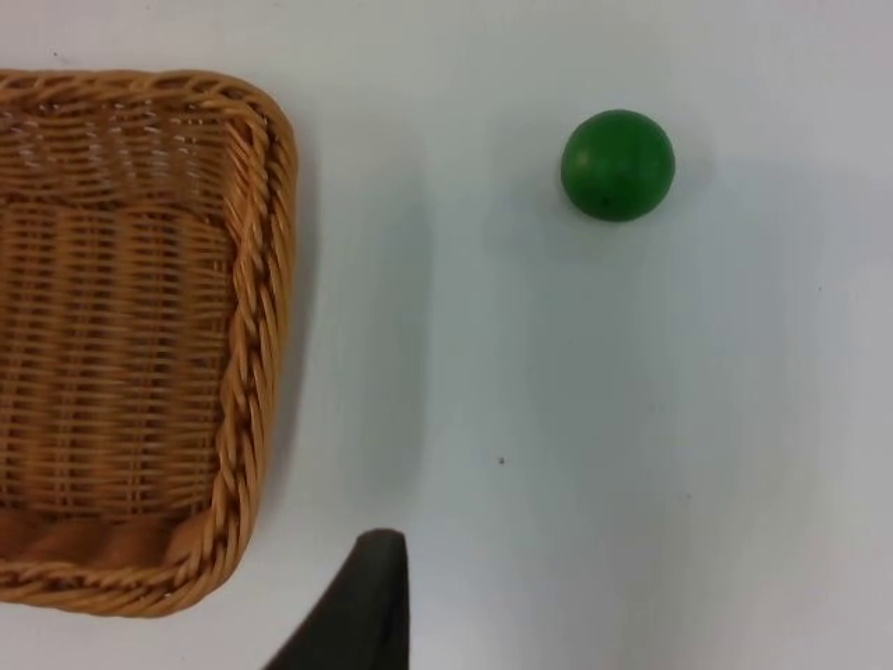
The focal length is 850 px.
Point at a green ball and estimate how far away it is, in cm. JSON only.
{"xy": [616, 165], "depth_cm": 33.1}
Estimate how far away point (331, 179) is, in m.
0.371
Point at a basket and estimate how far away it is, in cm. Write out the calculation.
Position in the image: (258, 349)
Endpoints: (149, 73), (149, 617)
Size in pixels = 617 - 73 = 544 px
Real size: about 19.6 cm
Depth = focal length * real size / size in pixels = 850 * 19.6 / 544 = 30.6 cm
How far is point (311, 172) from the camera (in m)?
0.372
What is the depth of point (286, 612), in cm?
33.0
